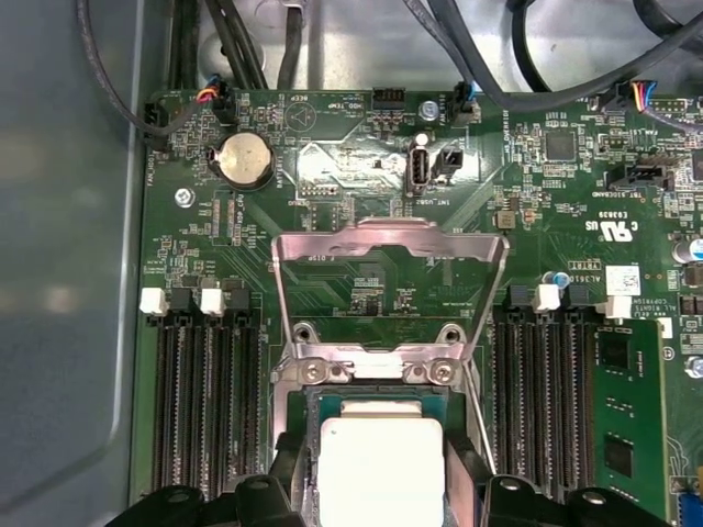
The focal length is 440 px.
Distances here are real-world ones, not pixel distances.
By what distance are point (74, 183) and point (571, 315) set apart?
0.553 feet

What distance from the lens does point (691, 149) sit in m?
0.17

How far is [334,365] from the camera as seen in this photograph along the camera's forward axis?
0.16 metres

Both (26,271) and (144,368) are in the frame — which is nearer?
(26,271)

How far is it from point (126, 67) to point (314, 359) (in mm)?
127

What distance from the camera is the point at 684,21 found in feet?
0.63

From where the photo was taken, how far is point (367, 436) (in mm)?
151

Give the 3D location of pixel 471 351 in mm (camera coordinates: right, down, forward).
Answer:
(44, 30, 158)

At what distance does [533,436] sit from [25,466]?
0.515 feet

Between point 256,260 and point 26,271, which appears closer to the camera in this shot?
point 26,271

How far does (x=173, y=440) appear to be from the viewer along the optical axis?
15.8cm

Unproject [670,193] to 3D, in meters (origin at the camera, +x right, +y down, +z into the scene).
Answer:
(0.126, -0.029, 0.169)

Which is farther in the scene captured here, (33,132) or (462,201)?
(462,201)

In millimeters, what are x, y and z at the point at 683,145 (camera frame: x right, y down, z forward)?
(133, -49, 171)

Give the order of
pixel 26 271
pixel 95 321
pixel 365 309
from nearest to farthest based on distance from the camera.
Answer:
1. pixel 26 271
2. pixel 95 321
3. pixel 365 309

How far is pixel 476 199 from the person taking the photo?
0.17 metres

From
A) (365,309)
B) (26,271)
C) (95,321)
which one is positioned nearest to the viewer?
(26,271)

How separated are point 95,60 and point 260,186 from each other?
0.212 ft

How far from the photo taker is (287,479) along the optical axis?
0.11 metres

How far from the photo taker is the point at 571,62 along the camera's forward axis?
0.19 meters

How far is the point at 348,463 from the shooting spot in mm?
150

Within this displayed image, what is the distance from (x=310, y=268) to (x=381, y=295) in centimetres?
2.9

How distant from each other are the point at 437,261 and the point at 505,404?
2.27 inches
